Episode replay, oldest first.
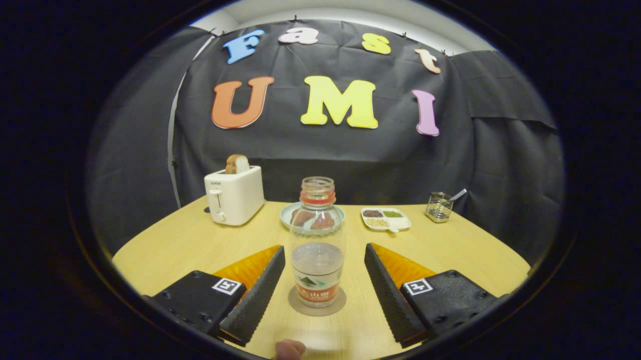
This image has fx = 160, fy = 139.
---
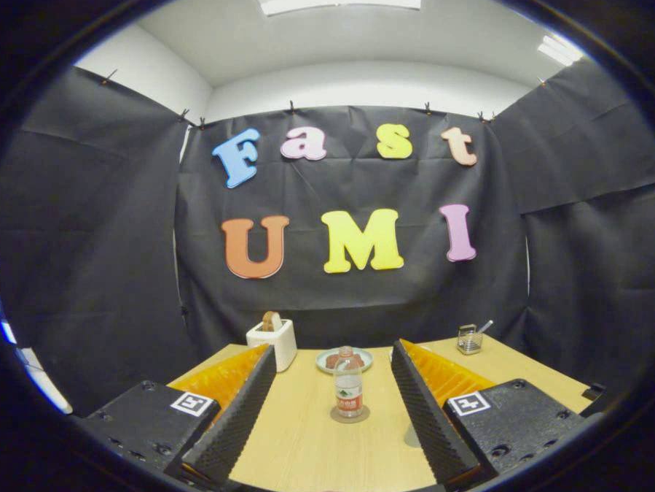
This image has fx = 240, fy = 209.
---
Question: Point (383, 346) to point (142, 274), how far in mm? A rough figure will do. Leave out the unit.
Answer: 1166

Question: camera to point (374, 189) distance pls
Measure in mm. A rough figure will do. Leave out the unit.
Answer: 1043

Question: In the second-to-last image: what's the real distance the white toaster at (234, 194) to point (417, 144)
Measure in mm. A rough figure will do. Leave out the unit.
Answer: 829

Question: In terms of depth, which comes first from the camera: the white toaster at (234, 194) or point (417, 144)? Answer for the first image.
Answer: white toaster at (234, 194)

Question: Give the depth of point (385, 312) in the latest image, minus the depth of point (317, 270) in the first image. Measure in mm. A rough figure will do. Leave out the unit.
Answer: 839

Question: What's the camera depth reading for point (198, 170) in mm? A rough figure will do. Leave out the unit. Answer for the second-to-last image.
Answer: 668

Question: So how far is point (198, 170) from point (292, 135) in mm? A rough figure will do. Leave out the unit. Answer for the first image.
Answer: 567

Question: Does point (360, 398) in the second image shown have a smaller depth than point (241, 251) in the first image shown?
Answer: no

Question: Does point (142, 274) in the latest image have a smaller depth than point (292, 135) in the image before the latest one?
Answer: no

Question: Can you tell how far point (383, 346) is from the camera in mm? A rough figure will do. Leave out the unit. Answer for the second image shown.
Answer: 959

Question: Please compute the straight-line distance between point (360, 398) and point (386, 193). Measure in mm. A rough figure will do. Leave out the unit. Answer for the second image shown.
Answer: 939

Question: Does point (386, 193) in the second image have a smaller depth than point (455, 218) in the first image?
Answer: no

